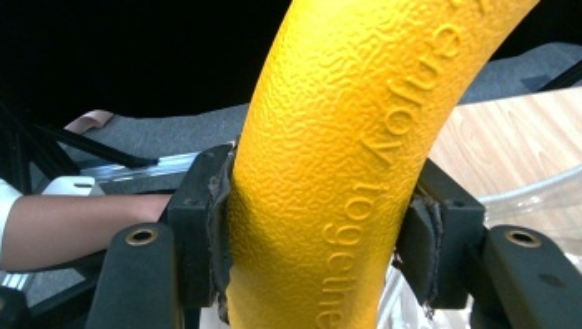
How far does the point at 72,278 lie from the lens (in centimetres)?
112.6

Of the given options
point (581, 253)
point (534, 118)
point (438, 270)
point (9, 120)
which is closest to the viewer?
point (438, 270)

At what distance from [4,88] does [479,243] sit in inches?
55.59

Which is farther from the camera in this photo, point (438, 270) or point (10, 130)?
point (10, 130)

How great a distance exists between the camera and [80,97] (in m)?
1.249

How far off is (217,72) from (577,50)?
143.7 centimetres

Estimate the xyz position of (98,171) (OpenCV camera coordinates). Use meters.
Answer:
(-0.786, 0.030, 1.450)

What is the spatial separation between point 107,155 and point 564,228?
1.407 metres

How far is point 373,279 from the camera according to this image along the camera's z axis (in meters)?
0.085

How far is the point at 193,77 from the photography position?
118.3 centimetres

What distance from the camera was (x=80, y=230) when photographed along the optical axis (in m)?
0.390

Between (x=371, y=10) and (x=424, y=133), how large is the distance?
0.026 metres

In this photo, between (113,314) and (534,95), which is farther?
(534,95)

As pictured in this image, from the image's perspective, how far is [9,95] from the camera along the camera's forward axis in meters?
1.112

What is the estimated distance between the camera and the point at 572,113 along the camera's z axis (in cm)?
46.2

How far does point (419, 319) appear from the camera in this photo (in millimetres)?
326

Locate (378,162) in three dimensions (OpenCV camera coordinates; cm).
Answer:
(1.7, -0.1, 7.1)

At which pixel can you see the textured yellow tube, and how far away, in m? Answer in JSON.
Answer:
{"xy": [343, 203], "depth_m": 0.074}
